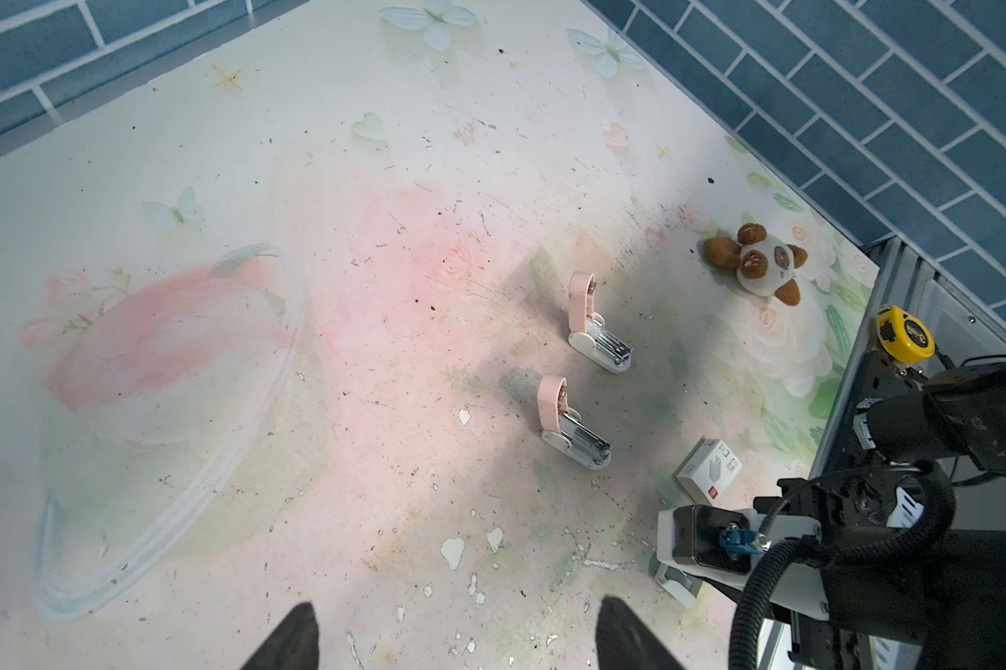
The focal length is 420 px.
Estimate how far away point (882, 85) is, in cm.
50.3
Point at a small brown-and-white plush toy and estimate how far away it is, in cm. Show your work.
Location: (762, 260)
Endpoints: (743, 287), (772, 236)
Apparent size = √((772 − 743)² + (287 − 236)²) = 59 px
True size ≈ 6.5 cm
Distance = focal length × true size ÷ apparent size = 420 × 6.5 ÷ 59 = 46.3 cm
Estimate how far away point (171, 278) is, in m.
0.334
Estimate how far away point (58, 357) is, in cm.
29.9
